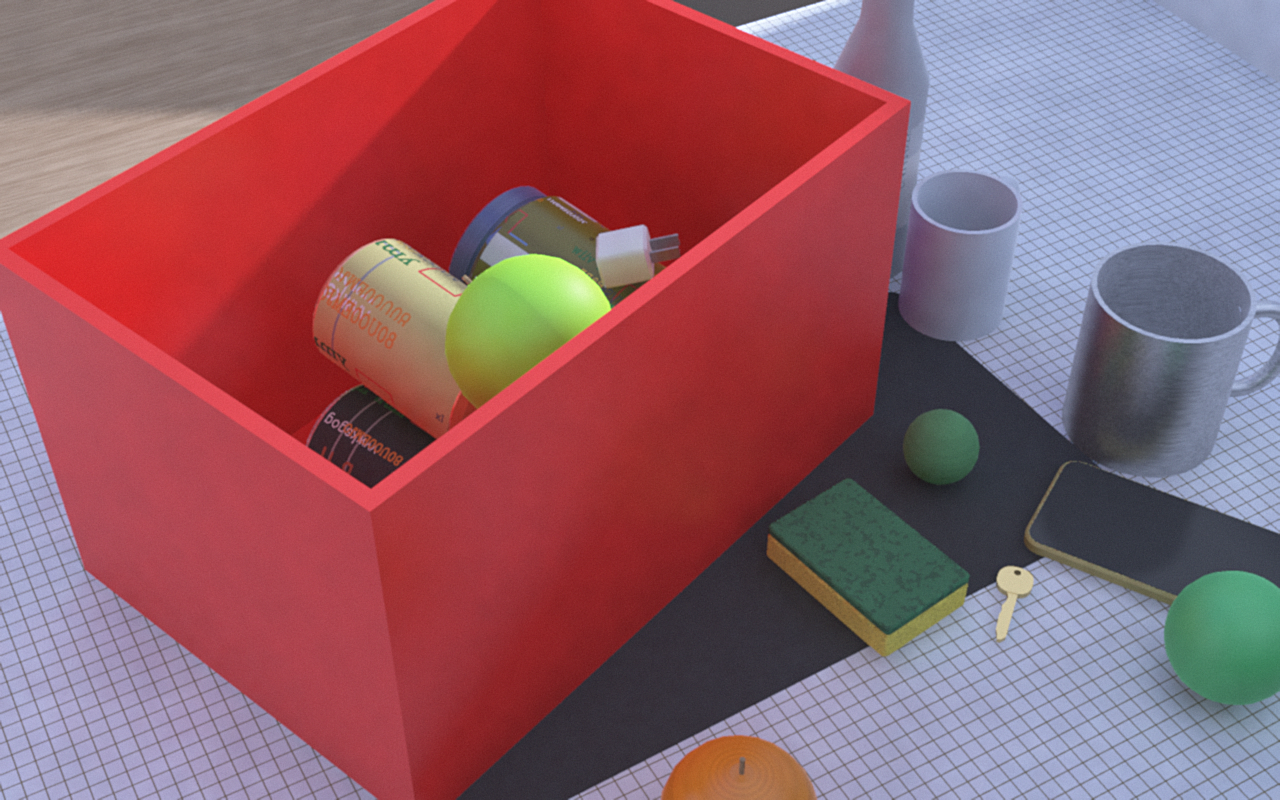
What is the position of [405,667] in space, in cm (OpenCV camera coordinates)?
(-10.1, 11.5, 74.8)

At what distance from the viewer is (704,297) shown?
0.81m

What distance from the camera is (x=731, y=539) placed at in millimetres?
958

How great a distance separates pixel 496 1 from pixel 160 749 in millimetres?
451

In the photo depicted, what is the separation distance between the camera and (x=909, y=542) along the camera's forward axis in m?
0.93

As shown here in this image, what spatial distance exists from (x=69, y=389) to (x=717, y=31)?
1.273ft

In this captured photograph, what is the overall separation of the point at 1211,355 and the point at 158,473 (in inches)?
21.75

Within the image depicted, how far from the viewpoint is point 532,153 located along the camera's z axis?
1.08m

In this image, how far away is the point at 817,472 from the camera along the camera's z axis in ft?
3.29

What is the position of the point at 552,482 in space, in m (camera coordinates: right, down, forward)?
(-0.039, 0.037, 0.777)

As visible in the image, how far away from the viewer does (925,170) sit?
1226mm

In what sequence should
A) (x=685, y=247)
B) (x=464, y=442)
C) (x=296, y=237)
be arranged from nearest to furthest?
(x=464, y=442) → (x=296, y=237) → (x=685, y=247)

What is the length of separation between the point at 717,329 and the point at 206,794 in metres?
0.34

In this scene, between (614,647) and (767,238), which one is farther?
(614,647)

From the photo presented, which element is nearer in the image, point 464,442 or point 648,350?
point 464,442

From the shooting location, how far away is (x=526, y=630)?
2.687 feet

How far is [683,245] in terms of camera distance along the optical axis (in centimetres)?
105.8
